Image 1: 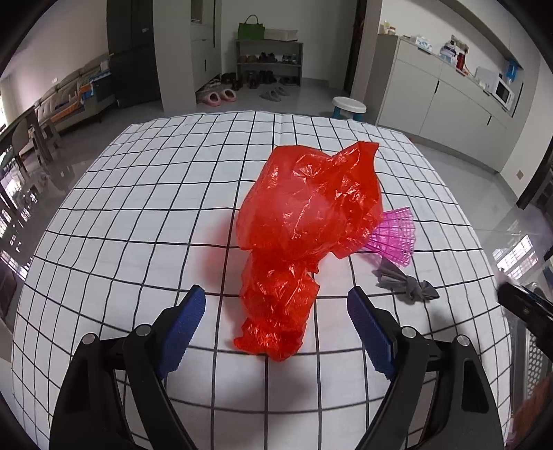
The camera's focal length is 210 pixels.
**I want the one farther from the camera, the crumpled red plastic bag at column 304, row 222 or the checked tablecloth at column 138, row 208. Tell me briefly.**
Looks like the checked tablecloth.

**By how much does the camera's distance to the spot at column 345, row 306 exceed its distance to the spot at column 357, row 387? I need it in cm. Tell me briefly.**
4.3 centimetres farther.

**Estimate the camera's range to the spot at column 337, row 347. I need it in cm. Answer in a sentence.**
It's roughly 14.3 centimetres from the lens.

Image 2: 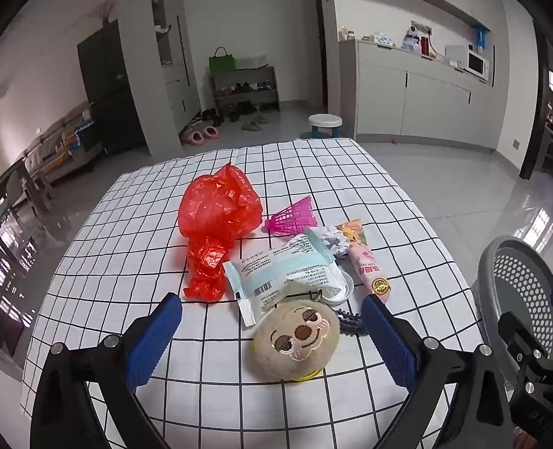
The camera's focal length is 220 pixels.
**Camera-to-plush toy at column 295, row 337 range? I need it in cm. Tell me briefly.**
15.5 centimetres from the camera.

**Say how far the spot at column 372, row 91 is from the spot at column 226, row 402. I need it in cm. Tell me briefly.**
Roughly 176.5 centimetres.

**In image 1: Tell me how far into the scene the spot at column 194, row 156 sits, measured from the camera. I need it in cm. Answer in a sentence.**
It's roughly 28.4 centimetres from the lens.

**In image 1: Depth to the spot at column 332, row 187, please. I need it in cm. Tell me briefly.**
Somewhere near 10.3 centimetres.

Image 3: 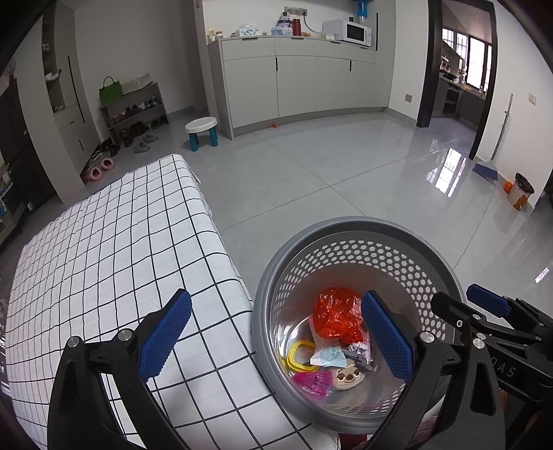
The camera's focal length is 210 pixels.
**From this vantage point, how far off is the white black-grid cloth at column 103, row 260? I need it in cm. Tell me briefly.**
Looks like 27.3 centimetres.

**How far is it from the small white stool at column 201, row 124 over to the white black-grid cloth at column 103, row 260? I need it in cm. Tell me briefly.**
approx 139.4 centimetres

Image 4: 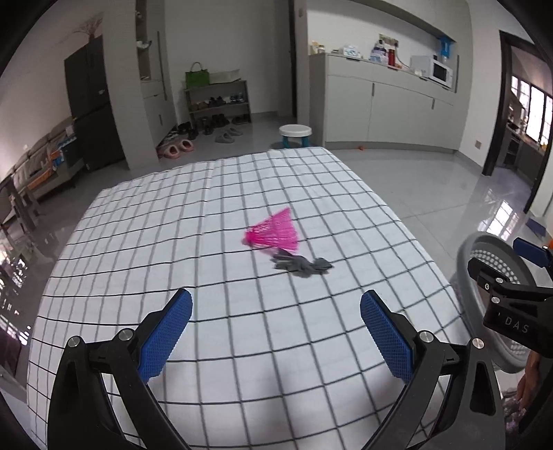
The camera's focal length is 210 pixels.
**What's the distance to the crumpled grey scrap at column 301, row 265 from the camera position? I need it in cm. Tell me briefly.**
About 24.7 centimetres.

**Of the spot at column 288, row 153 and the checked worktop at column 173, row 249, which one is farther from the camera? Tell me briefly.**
Probably the spot at column 288, row 153.

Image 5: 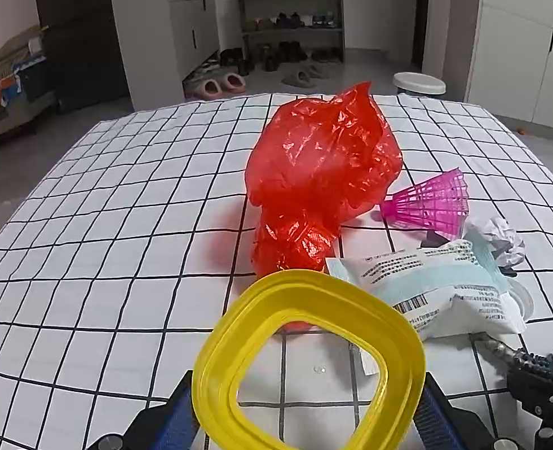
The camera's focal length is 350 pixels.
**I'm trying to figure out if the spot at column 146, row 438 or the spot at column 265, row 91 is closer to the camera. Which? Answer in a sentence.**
The spot at column 146, row 438 is in front.

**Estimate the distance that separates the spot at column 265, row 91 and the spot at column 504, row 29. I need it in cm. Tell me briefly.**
Roughly 135.4 centimetres.

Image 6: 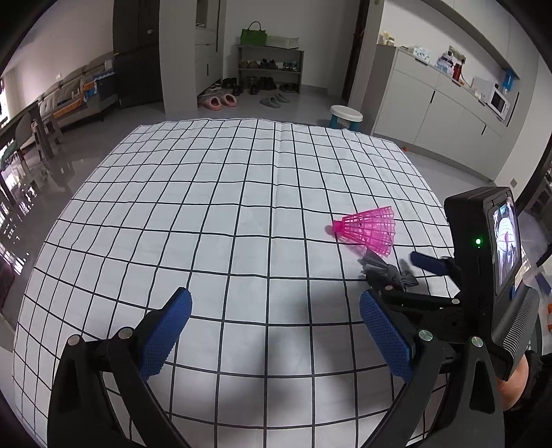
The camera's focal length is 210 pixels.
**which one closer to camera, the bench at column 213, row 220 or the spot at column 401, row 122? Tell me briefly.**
The bench at column 213, row 220, it seems.

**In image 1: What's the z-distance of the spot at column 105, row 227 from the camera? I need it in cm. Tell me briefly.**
Roughly 19.8 centimetres.

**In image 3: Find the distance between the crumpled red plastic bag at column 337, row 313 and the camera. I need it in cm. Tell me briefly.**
Approximately 31.0 centimetres.

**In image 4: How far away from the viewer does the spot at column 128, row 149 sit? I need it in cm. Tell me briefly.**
Looks like 154.0 centimetres.

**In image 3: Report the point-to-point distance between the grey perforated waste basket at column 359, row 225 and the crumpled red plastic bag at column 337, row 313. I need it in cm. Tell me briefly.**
Somewhere around 14.4 centimetres.

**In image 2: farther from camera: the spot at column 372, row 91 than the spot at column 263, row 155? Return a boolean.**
True

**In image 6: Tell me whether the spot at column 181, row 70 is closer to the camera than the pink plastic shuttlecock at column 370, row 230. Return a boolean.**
False

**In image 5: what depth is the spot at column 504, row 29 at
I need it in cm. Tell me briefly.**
Estimated at 114.1 centimetres.

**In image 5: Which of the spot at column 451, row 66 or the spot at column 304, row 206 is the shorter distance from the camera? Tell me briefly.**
Going with the spot at column 304, row 206.

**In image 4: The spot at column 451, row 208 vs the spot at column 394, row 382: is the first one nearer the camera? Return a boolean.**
False

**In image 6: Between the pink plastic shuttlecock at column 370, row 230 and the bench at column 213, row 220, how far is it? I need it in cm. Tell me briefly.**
Best guess: 17.9 centimetres.

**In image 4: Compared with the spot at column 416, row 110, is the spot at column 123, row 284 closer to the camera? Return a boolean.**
True

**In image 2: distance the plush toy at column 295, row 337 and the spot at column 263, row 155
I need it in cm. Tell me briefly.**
~42.5 centimetres

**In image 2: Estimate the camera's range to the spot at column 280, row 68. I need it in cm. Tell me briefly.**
Close to 235.3 centimetres.

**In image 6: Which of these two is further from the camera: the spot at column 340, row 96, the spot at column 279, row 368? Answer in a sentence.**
My answer is the spot at column 340, row 96.

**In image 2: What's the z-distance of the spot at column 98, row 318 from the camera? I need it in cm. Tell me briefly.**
About 21.2 centimetres from the camera.

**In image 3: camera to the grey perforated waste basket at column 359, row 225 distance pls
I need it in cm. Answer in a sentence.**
The camera is 27.4 centimetres from the grey perforated waste basket at column 359, row 225.

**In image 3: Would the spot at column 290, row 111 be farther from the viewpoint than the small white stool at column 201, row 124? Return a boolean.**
True

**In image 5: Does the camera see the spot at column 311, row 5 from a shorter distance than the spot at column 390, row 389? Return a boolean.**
False

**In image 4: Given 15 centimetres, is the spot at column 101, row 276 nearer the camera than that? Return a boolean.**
False

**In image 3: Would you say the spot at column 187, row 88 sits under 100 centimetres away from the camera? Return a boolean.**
False

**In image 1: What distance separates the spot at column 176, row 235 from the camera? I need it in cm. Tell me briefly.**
About 19.8 centimetres from the camera.

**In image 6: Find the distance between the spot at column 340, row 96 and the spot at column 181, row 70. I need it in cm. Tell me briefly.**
Roughly 208.3 centimetres.

